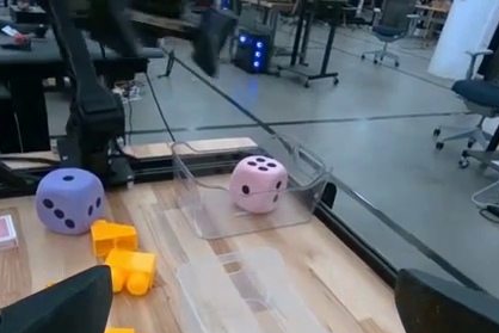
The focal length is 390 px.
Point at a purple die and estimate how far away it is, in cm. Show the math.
Position in the image: (69, 190)
Edge pixels: (36, 201), (104, 201)
Apparent span = 104 − 36 = 68 px
Real span ≈ 10.0 cm
Depth = focal length × real span / apparent span = 390 × 10.0 / 68 = 57.4 cm
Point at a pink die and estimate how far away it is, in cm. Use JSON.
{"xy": [260, 174], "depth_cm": 67.9}
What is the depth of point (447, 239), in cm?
236.7
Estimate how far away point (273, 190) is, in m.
0.667
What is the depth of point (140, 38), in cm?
43.3
